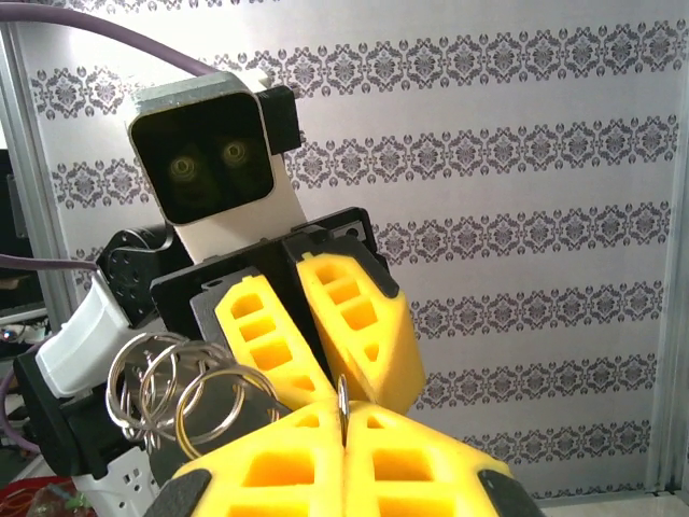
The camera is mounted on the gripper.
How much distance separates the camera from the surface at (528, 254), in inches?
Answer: 27.5 inches.
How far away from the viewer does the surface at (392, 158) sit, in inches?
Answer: 25.9 inches.
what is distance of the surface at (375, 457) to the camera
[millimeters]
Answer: 70 millimeters.
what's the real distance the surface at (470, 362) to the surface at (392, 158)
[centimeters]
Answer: 37.5 centimeters.
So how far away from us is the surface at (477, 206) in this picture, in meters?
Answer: 0.679 meters.
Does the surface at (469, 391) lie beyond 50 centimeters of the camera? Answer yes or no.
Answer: Yes.
